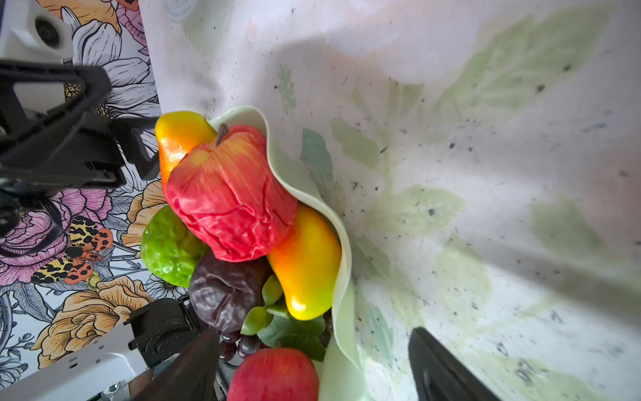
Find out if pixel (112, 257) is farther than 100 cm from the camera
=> No
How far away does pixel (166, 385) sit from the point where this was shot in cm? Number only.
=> 6.5
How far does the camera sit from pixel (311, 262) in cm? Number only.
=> 13.5
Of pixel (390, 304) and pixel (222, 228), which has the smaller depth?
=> pixel (222, 228)
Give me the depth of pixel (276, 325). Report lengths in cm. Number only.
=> 16.6
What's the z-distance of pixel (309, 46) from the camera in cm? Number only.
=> 15.5
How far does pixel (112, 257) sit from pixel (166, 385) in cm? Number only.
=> 67.1
